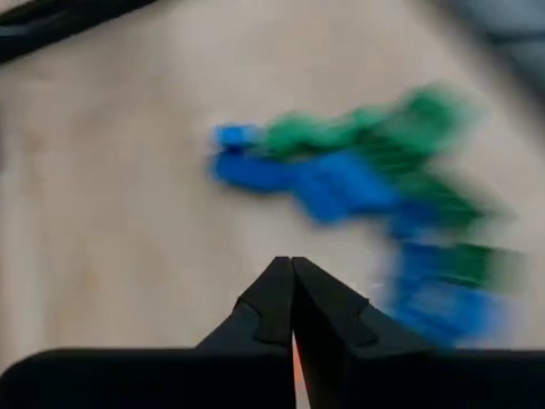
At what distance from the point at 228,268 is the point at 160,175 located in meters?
0.12

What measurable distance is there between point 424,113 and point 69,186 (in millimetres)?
363

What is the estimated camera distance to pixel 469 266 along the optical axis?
28.4 cm

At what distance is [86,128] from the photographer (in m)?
0.41

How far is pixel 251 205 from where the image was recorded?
0.35m

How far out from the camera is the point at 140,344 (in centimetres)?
30.8

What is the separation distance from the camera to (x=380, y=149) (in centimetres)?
32.7

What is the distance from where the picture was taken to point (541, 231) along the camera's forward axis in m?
0.31

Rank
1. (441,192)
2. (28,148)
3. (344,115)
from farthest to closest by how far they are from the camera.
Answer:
(28,148)
(344,115)
(441,192)

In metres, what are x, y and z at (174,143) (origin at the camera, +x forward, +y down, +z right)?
(0.385, -0.064, -0.103)

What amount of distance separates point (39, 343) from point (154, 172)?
18.9 centimetres

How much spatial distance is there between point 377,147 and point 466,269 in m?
0.12

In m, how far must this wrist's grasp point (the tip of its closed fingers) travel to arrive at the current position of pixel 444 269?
0.22

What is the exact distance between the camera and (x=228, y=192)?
13.96 inches

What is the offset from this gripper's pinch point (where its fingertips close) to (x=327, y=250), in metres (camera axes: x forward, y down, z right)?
(0.212, 0.020, 0.041)

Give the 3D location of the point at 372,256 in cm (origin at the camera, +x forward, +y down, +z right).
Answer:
(31.4, 4.4, 8.5)

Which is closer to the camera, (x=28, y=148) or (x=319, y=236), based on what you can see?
(x=319, y=236)

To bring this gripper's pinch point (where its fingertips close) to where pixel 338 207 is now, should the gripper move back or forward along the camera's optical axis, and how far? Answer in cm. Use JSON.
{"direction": "forward", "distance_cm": 20.6}

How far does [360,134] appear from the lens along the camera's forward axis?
331mm

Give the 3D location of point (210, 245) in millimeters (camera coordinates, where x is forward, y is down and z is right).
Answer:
(335, 38, -57)

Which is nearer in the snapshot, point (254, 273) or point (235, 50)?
point (254, 273)

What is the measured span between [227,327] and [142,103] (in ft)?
1.30

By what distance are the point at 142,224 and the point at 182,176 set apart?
6.1 centimetres

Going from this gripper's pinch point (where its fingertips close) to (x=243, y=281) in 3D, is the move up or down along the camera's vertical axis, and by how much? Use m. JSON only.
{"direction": "down", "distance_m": 0.047}

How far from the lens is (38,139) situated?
16.20 inches

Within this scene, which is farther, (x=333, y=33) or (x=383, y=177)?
(x=333, y=33)

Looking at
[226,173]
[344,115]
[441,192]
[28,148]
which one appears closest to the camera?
[441,192]
